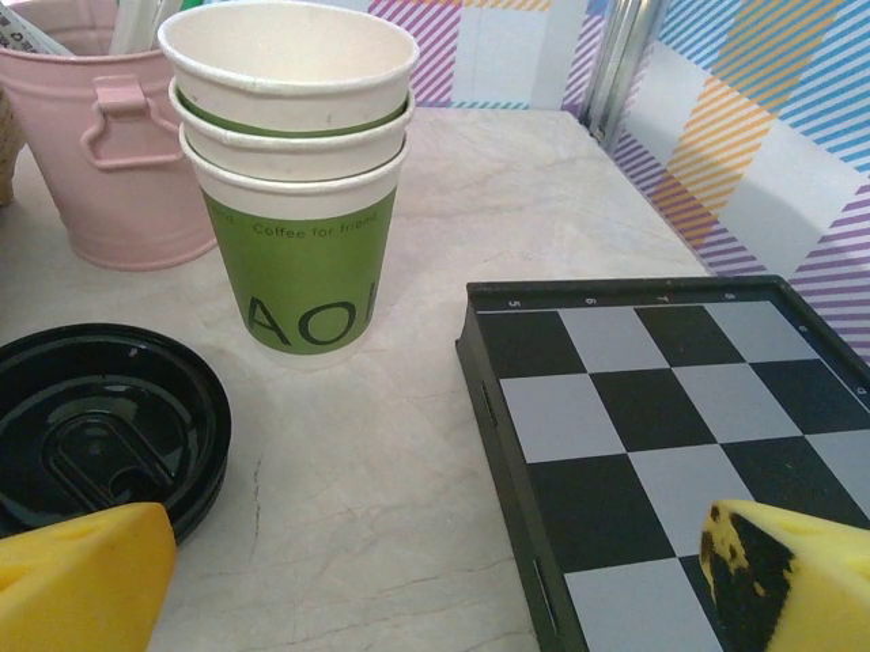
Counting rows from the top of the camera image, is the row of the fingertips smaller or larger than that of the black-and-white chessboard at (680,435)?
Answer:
larger
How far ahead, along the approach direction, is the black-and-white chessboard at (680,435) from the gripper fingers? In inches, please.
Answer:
4.0 inches
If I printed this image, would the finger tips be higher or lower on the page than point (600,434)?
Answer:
lower
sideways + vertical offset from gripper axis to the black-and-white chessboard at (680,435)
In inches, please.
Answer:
right by 3.8 inches and down by 2.3 inches
